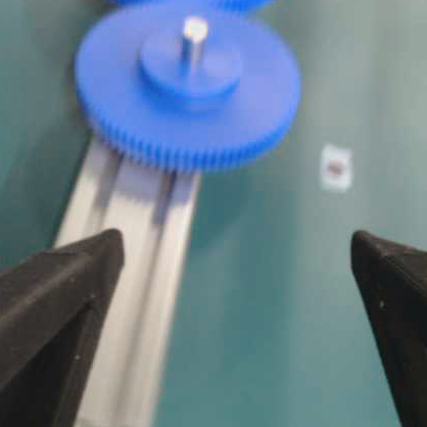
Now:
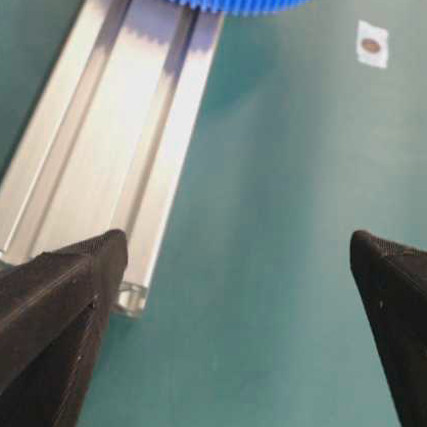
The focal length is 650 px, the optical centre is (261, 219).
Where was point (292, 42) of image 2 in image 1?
[264, 176]
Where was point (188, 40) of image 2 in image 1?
[171, 192]
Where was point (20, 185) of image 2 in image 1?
hidden
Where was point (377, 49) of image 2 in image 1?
[341, 171]
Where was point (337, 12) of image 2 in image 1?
[304, 140]
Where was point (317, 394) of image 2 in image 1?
out of view
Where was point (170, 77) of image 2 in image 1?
[156, 231]
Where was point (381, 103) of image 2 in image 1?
[346, 225]
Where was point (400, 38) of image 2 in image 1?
[362, 156]
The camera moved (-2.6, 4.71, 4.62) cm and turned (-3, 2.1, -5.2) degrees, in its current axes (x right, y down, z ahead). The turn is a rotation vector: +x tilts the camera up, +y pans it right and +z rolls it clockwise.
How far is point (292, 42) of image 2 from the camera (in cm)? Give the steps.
In image 1: (264, 176)
Lens distortion: small
Corrected for the turn = (264, 176) rotated by (3, -2.1, 5.2) degrees = (246, 141)
Shift in y = 141 - 42 = 99 px
Pixels from centre = 141 - 219 = -78 px
Depth = (focal length * move down - pixels from centre * move ahead) / shift = (650 * 4.71 - (-78) * 4.62) / 99 = (3061.5 - (-360.36)) / 99 = 3421.86 / 99 = 34.6 cm
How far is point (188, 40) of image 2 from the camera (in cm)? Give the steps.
In image 1: (171, 192)
Lens distortion: small
Corrected for the turn = (171, 192) rotated by (3, -2.1, 5.2) degrees = (151, 148)
Shift in y = 148 - 40 = 108 px
Pixels from centre = 148 - 219 = -71 px
Depth = (focal length * move down - pixels from centre * move ahead) / shift = (650 * 4.71 - (-71) * 4.62) / 108 = (3061.5 - (-328.02)) / 108 = 3389.52 / 108 = 31.4 cm
